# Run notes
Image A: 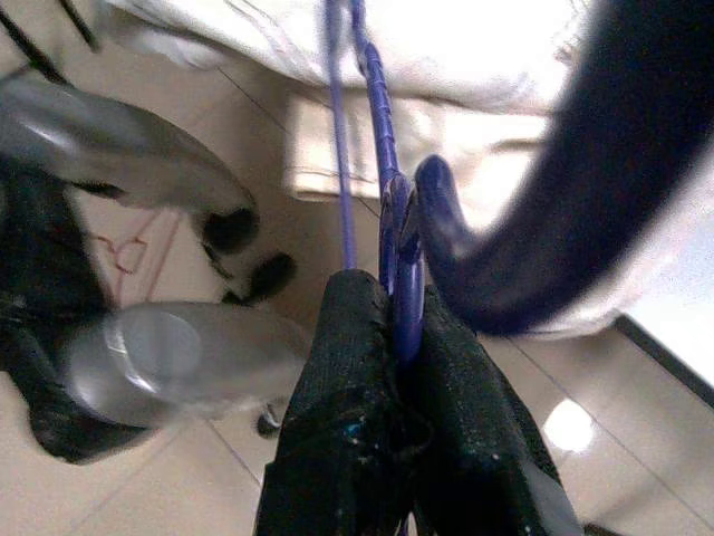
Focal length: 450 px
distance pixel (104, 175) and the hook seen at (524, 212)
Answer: About 48.1 cm apart.
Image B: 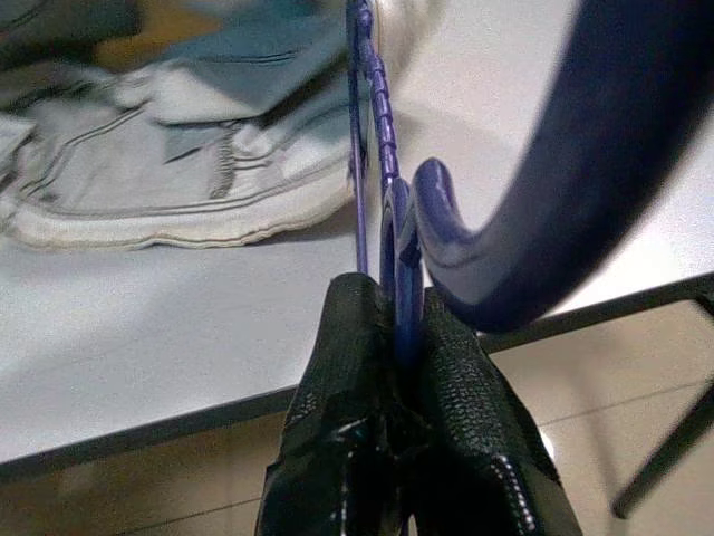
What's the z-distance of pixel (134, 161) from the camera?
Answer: Depth: 28.8 cm.
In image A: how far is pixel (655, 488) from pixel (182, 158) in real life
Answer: That's roughly 95.8 cm.
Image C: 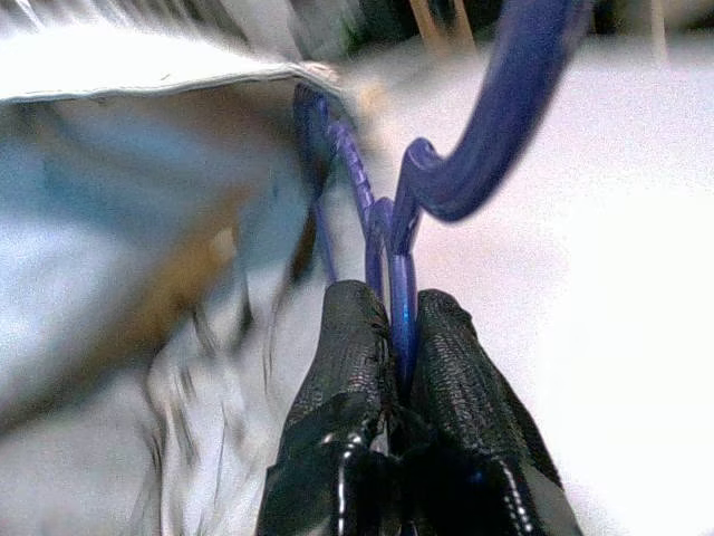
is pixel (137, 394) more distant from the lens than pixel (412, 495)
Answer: Yes.
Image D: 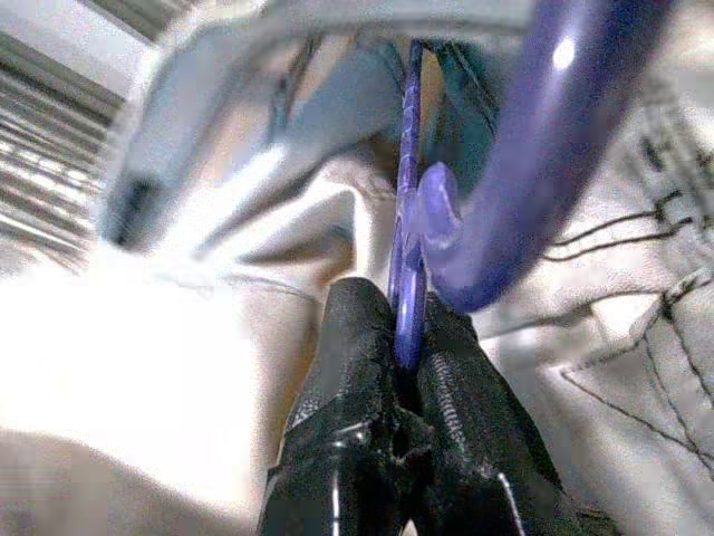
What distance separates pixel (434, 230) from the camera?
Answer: Close to 6.2 cm.
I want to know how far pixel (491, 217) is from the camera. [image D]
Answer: It's 5.5 cm away.
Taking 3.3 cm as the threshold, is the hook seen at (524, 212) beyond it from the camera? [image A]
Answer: Yes.
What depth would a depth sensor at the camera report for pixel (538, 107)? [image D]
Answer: Approximately 4.7 cm.
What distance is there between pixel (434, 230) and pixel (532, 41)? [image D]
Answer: Straight line: 2.5 cm.
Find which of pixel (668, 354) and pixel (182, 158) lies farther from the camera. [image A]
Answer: Pixel (182, 158) is the more distant one.
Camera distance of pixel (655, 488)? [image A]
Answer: That's 81.4 cm.
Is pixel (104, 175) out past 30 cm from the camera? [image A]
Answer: Yes.
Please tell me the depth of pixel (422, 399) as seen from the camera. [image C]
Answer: About 6.7 cm from the camera.
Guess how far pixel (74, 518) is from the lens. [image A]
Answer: Roughly 78.5 cm.
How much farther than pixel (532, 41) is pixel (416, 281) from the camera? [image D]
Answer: Close to 2.6 cm.
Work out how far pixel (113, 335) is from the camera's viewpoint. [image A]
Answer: The depth is 31.3 cm.
